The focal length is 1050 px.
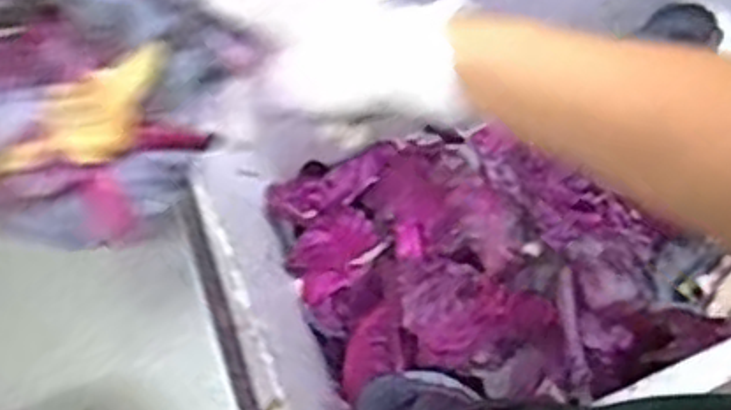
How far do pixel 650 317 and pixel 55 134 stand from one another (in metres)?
0.598

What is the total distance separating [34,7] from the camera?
48.4 centimetres

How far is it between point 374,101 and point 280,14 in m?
0.063

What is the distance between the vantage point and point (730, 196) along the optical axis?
1.340 ft

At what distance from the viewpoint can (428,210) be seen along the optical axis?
0.967 metres

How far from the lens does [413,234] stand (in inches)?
38.06

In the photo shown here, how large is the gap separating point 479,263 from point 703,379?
0.291 meters

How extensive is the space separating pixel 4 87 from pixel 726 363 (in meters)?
0.468

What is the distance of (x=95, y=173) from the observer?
0.478 metres

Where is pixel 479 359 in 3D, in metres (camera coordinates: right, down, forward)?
(0.097, 0.129, 0.884)

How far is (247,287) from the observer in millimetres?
780

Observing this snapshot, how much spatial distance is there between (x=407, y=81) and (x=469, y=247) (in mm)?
487

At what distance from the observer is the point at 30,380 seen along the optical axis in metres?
0.569

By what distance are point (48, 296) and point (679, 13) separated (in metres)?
0.720

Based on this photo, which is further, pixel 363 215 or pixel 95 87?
pixel 363 215

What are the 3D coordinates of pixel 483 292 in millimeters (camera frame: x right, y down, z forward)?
(100, 74, 885)

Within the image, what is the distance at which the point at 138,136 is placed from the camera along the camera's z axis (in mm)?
472

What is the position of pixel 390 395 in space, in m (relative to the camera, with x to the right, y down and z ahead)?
(0.022, 0.154, 0.872)

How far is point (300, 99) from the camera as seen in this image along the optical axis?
19.46 inches
